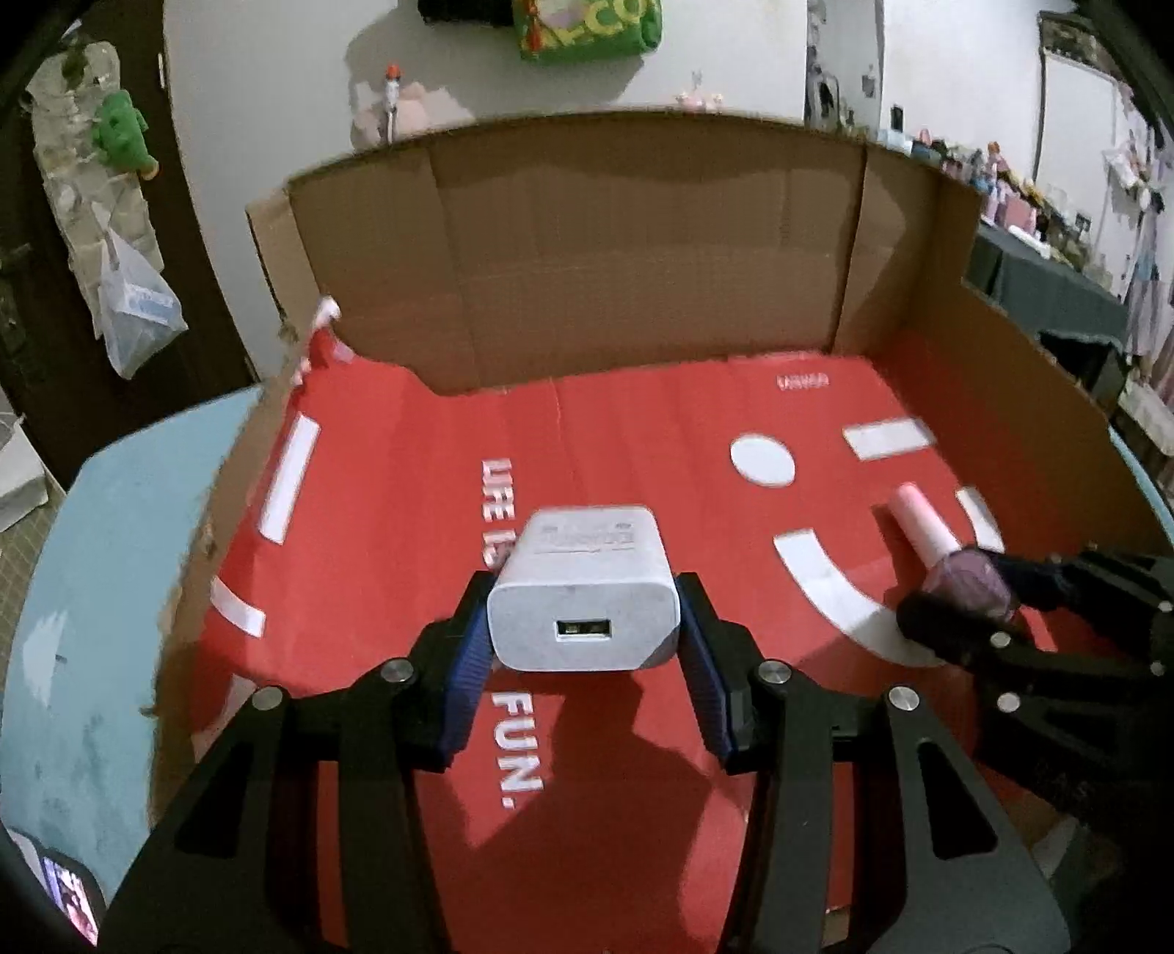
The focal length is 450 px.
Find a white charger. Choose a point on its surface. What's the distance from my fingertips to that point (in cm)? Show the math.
Where the fingertips would meet: pixel (582, 586), depth ≈ 13.1 cm
White charger: pixel (582, 585), depth ≈ 9.9 cm
Ahead = object depth - fingertip depth = 9.9 - 13.1 = -3.2 cm
Right of the fingertips ≈ 0.0 cm
Down from the fingertips ≈ -0.9 cm
Straight-line distance = sqrt(ahead^2 + right^2 + down^2) = sqrt((-3.2)^2 + 0.0^2 + (-0.9)^2) = 3.3 cm
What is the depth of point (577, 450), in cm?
20.3
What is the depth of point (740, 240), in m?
0.193
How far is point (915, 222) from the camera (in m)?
0.182
